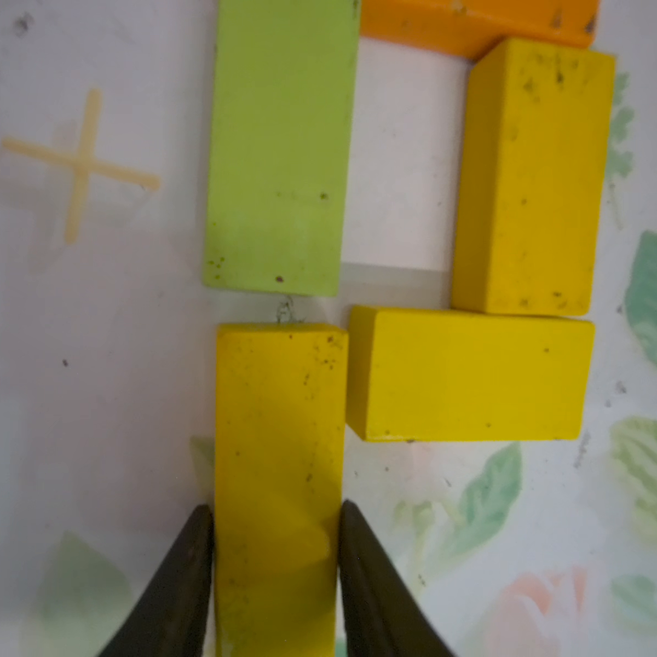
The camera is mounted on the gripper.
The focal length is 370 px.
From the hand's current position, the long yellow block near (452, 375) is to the right.
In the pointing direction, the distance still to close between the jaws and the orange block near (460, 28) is 0.042 metres.
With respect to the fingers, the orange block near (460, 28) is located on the right.
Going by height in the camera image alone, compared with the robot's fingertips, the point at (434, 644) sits lower.
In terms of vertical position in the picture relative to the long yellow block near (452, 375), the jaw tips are further down.
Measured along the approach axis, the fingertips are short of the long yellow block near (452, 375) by 0.012 metres.
